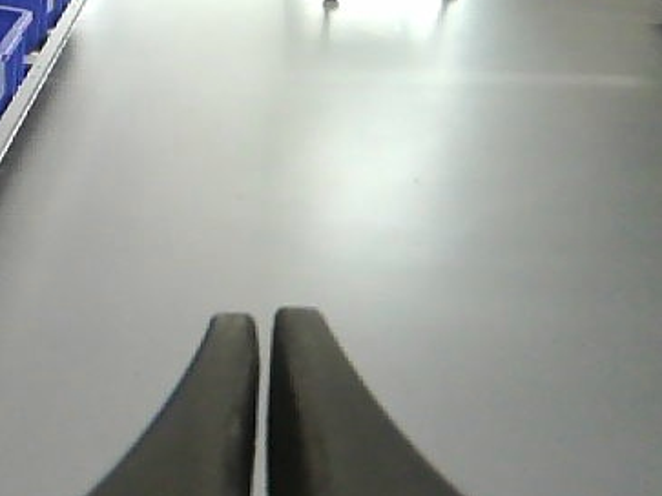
**I'm trying to tell which is farther from the camera, the surface at (219,10) or the surface at (560,117).**
surface at (219,10)

**What's the range from the camera to the surface at (518,128) in m?**
2.25

**How far away does the surface at (480,495) sit from the point where this was shot in m?**
1.34

**Measure how far the surface at (480,495) and the surface at (372,97) are from each other. Answer in m.**
1.30

**The surface at (57,361) is how far from the camera in m?**
1.53

**What is the true 3D distance from the surface at (57,361) to the surface at (518,128) in m?**
1.27

**distance camera the surface at (515,155)
Answer in m.**
2.14

**What is the distance between the camera and the surface at (372,97) in m?**
2.40

